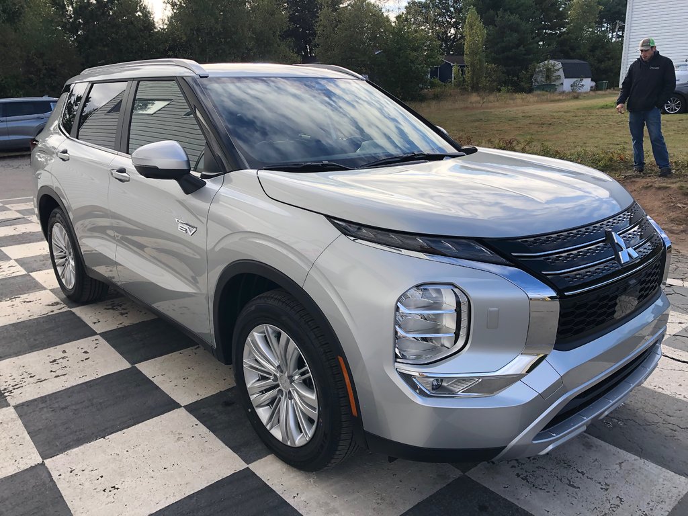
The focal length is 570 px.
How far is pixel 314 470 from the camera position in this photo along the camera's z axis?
7.64ft

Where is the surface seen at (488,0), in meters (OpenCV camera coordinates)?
(14.09, -25.19, 56.16)

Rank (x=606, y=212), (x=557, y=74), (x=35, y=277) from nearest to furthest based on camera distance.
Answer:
(x=606, y=212) < (x=35, y=277) < (x=557, y=74)

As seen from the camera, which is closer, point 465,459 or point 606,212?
point 465,459

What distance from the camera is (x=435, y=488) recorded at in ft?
7.70

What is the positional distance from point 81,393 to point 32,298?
1898 millimetres

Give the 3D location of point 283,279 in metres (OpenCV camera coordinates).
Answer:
(-0.23, 0.08, 2.21)

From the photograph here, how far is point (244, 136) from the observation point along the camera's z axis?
2.69 m

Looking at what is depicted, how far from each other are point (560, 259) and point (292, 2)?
187 ft

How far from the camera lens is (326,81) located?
11.1 feet

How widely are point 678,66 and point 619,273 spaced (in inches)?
755

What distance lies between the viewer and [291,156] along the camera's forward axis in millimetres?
2699

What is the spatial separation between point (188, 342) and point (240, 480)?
1.53 metres

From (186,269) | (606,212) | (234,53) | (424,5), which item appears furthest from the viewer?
(424,5)

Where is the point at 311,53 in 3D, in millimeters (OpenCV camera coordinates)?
(-3196, -20068, 56344)

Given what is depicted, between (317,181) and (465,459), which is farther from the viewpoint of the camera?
(317,181)

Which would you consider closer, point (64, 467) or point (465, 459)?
point (465, 459)

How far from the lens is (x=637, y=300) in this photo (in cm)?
232

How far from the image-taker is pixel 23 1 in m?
22.4

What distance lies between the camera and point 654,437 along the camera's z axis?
105 inches

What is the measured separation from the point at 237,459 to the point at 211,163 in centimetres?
134

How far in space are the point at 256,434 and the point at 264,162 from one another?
1242mm

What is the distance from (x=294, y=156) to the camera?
2713 mm
